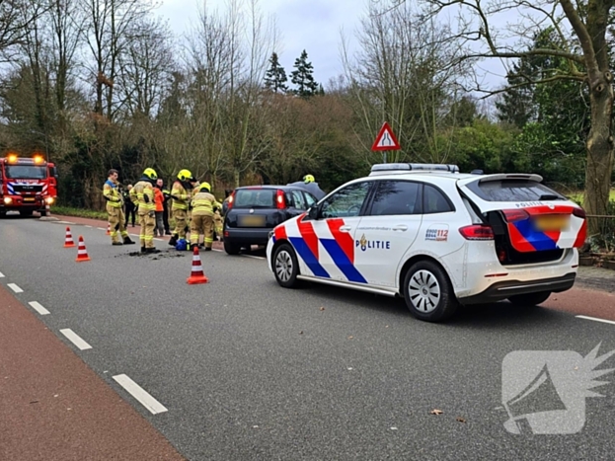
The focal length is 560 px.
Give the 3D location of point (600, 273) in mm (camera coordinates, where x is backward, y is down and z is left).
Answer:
(-9376, 732, -4948)

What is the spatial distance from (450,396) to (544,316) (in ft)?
9.38

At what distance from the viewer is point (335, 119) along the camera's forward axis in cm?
3955

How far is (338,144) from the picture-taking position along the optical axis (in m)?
38.5

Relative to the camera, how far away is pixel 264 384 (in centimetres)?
442

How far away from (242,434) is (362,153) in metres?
26.7

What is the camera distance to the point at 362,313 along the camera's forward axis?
6773 millimetres

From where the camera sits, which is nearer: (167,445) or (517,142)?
(167,445)

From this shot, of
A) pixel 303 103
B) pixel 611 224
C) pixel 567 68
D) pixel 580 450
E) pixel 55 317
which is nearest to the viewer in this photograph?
pixel 580 450

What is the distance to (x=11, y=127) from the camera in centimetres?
3537

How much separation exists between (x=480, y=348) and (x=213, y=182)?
20.4m

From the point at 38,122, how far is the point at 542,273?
35.3 meters

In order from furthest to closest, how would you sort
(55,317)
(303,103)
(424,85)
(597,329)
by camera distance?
1. (303,103)
2. (424,85)
3. (55,317)
4. (597,329)

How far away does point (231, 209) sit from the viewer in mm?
12268

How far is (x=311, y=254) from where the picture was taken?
7871 millimetres

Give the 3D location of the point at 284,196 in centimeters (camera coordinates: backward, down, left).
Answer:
(-1196, -72, 49)

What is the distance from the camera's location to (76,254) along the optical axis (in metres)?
13.1

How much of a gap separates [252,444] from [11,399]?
6.84ft

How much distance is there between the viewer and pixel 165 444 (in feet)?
11.3

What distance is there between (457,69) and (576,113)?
9.17 m

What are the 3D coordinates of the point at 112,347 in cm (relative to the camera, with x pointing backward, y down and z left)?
(-552, 116, 193)

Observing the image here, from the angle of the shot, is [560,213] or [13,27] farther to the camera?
[13,27]

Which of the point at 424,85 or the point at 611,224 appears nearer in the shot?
the point at 611,224
